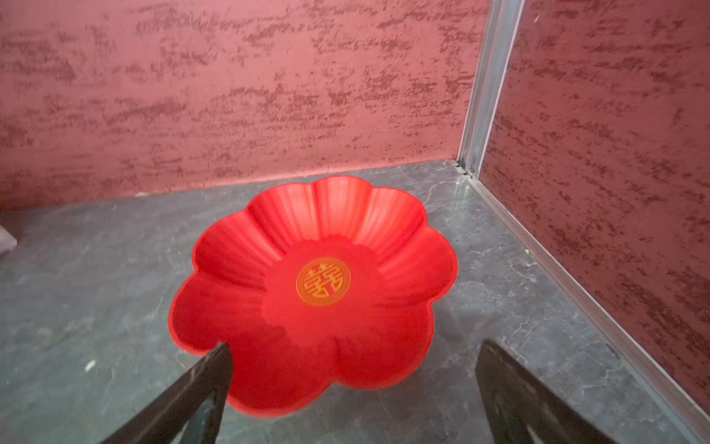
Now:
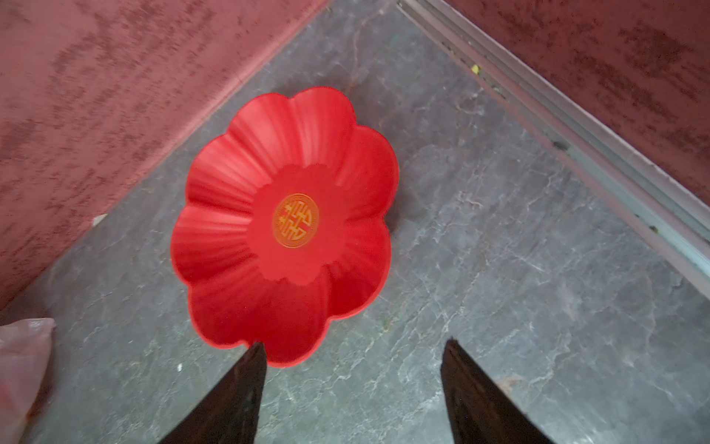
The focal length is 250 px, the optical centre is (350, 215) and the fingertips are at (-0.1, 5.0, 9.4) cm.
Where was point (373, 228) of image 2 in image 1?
[411, 313]
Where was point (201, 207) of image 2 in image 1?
[251, 220]
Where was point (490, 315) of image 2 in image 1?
out of view
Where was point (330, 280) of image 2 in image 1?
[336, 352]
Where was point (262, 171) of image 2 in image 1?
[316, 227]
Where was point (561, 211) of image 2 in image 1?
[624, 415]
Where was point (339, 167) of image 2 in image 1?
[387, 257]
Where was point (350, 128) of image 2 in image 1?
[415, 229]
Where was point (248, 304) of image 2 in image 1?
[230, 329]
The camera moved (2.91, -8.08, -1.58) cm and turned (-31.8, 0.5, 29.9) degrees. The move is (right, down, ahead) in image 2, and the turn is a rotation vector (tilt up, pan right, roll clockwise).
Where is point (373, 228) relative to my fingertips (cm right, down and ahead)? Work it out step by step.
In image 1: (411, 313)
Lens distortion: small
Corrected for the turn = (411, 313) rotated by (31.8, -0.5, -29.9) degrees = (412, 133)
Disparity in y = 133 - 228 = -95 px
Pixels from centre = 133 - 215 = -82 px
Depth = (focal length * move down - pixels from centre * move ahead) / disparity = (250 * (-8.08) - (-82) * (-1.58)) / (-95) = (-2020 - 129.56) / (-95) = -2149.56 / (-95) = 22.6 cm
Right of the camera = (x - centre x) * depth / focal length = (373 - 350) * 22.6 / 250 = 2.1 cm
Down from the camera = (y - centre y) * depth / focal length = (228 - 215) * 22.6 / 250 = 1.2 cm
From the fingertips = (right, down, depth) - fingertips = (2.1, 1.2, 22.6) - (-0.1, 5.0, 9.4) = (2.2, -3.8, 13.2) cm
Would the fingertips close on that exact spot? no
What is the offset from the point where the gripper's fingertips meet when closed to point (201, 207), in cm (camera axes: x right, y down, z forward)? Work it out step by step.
In image 1: (251, 220)
Lens distortion: small
Corrected for the turn = (251, 220) rotated by (31.8, -0.5, -29.9) degrees = (219, 134)
Disparity in y = 134 - 207 = -73 px
Pixels from centre = 134 - 215 = -81 px
Depth = (focal length * move down - pixels from centre * move ahead) / disparity = (250 * (-8.08) - (-81) * (-1.58)) / (-73) = (-2020 - 127.98) / (-73) = -2147.98 / (-73) = 29.4 cm
Right of the camera = (x - centre x) * depth / focal length = (201 - 350) * 29.4 / 250 = -17.5 cm
Down from the camera = (y - centre y) * depth / focal length = (207 - 215) * 29.4 / 250 = -0.9 cm
From the fingertips = (right, down, depth) - fingertips = (-17.5, -0.9, 29.4) - (-0.1, 5.0, 9.4) = (-17.4, -5.9, 20.0) cm
Would the fingertips close on that exact spot? no
